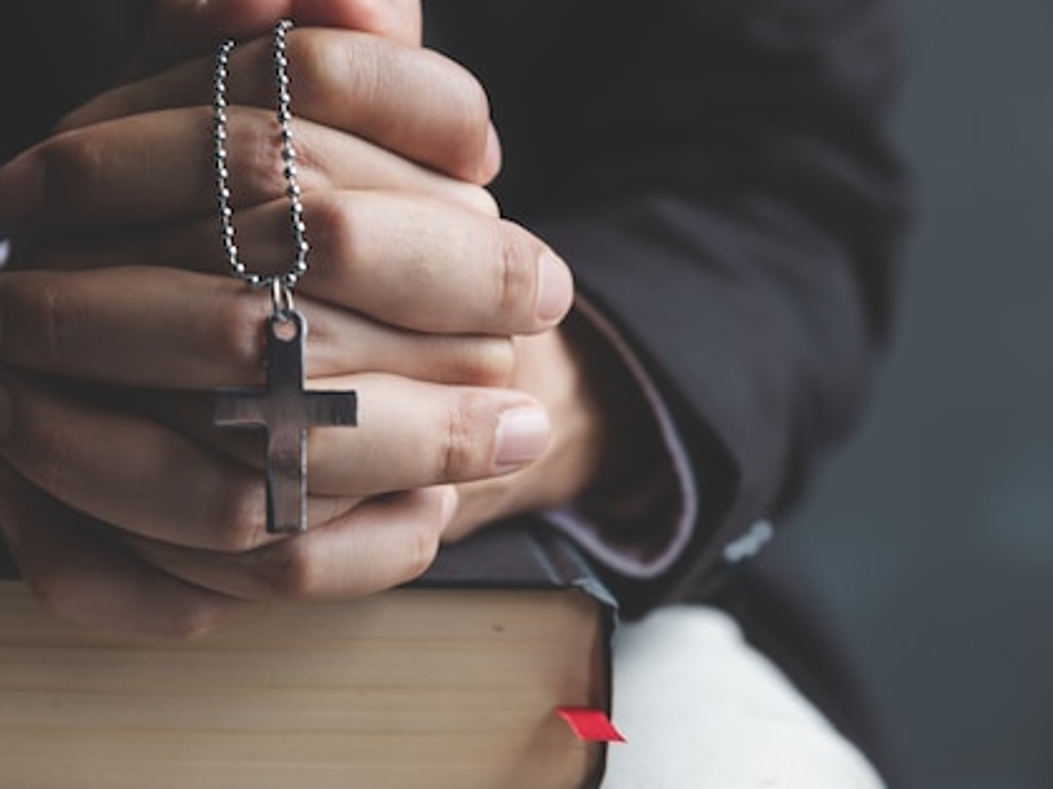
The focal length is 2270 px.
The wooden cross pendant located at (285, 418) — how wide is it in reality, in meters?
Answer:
0.026 m
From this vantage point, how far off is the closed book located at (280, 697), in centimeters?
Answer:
45.2 cm
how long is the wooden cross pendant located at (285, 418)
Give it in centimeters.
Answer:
4.0 cm
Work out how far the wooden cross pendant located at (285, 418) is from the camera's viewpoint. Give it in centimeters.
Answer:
41.2 cm
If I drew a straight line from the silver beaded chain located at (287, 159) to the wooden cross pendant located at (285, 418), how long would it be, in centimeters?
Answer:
5.1 cm
